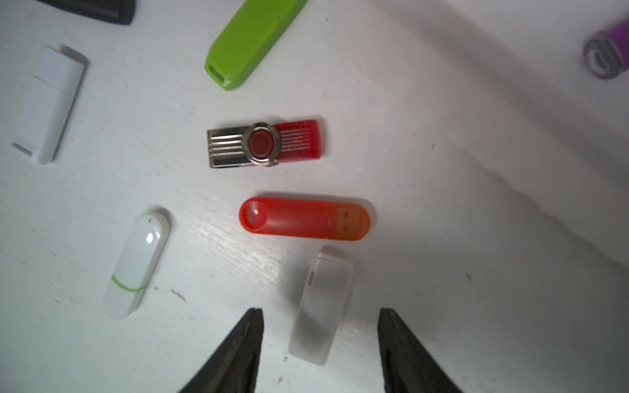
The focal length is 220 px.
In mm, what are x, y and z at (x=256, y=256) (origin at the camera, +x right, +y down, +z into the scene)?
(-30, 29, 115)

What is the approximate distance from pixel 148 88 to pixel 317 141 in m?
0.090

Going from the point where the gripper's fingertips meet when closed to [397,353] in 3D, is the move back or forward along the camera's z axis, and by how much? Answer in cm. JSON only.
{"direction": "back", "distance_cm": 2.3}

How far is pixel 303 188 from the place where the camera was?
110 mm

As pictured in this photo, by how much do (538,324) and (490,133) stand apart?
9.0 cm

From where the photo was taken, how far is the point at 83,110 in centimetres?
11.4

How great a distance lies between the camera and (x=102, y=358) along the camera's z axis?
0.124m

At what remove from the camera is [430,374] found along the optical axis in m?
0.061

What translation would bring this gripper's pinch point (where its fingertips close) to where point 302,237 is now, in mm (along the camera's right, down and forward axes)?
(-6, -31, 12)

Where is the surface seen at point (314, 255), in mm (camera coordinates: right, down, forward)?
(0, 29, 113)

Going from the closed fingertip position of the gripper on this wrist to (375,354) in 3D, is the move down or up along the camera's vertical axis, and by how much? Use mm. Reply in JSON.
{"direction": "down", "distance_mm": 26}

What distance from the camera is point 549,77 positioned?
9.8 cm

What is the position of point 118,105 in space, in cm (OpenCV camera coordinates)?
(-10.0, -4.3, 11.2)

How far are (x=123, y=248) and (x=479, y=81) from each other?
0.191m

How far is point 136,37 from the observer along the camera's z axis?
109 mm

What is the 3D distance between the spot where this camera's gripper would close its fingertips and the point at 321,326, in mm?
24

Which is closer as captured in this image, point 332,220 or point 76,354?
point 332,220

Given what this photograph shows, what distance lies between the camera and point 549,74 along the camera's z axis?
98 mm

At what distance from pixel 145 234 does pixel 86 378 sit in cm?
9.1

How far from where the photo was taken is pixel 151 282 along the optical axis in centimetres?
11.9

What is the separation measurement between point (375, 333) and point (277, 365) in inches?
2.16

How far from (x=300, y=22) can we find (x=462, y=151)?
95 millimetres

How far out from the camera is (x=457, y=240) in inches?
4.22
